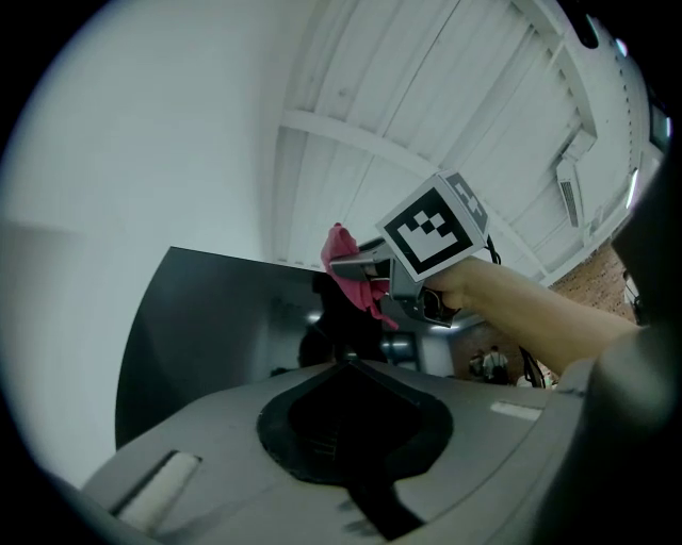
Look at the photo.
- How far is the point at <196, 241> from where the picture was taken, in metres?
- 0.375 metres or so.
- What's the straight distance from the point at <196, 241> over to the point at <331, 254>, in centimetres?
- roughly 45.0 centimetres
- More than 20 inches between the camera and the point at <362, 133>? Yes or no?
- Yes.
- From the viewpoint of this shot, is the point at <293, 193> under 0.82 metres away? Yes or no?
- No.
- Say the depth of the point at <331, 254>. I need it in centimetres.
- Roughly 23.7 centimetres.
